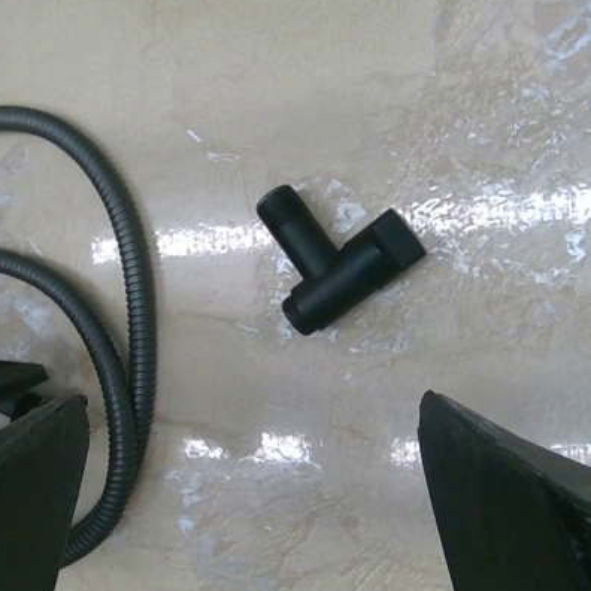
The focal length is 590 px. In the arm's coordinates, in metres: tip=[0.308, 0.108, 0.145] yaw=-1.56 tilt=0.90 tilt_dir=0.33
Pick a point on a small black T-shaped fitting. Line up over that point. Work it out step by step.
Small black T-shaped fitting: pixel (345, 275)
Going straight down, the gripper lands at: (361, 365)
Error right in the image ≈ -0.002 m
Error up in the image ≈ 0.040 m
Image right, in the arm's axes = (cos(yaw), sin(yaw)) = (cos(-1.56), sin(-1.56)) = (0.011, -1.000)
Image up, in the arm's axes = (-sin(yaw), cos(yaw)) = (1.000, 0.011)
Move = error right * image right + error up * image up = -0.002 * (0.011, -1.000) + 0.040 * (1.000, 0.011) = (0.040, 0.002) m
New position = tip + move = (0.308, 0.108) + (0.040, 0.002) = (0.348, 0.110) m
Distance to move = sqrt(0.040^2 + 0.002^2) = 0.040 m
Lined up before moving (within 0.02 m)? 0.040 >= 0.02, so no
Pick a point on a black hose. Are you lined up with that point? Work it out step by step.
Black hose: pixel (130, 397)
Going straight down, the gripper lands at: (361, 365)
Error right in the image ≈ -0.116 m
Error up in the image ≈ -0.019 m
Image right, in the arm's axes = (cos(yaw), sin(yaw)) = (cos(-1.56), sin(-1.56)) = (0.011, -1.000)
Image up, in the arm's axes = (-sin(yaw), cos(yaw)) = (1.000, 0.011)
Move = error right * image right + error up * image up = -0.116 * (0.011, -1.000) + (-0.019) * (1.000, 0.011) = (-0.020, 0.116) m
New position = tip + move = (0.308, 0.108) + (-0.020, 0.116) = (0.288, 0.224) m
Distance to move = sqrt((-0.020)^2 + 0.116^2) = 0.118 m
Lined up (within 0.02 m)? 0.118 >= 0.02, so no
